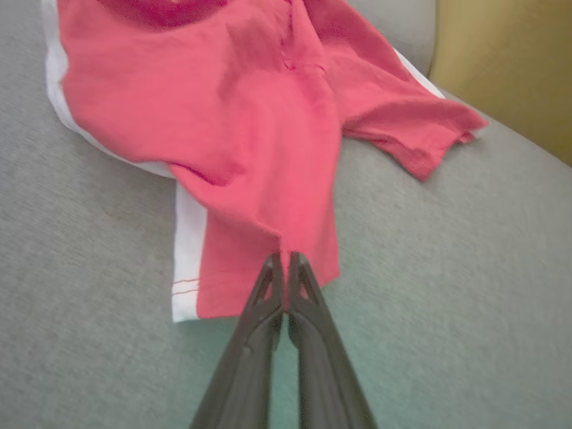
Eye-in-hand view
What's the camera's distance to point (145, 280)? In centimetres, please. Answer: Estimated at 13.7 centimetres.
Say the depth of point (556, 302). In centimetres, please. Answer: About 20.8 centimetres.
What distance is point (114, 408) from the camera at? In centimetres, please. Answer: It's roughly 11.3 centimetres from the lens.
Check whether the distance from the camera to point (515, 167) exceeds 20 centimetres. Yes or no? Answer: Yes
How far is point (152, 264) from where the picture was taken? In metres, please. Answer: Roughly 0.141 metres from the viewpoint.
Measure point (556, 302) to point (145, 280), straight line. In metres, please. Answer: Close to 0.278 metres.
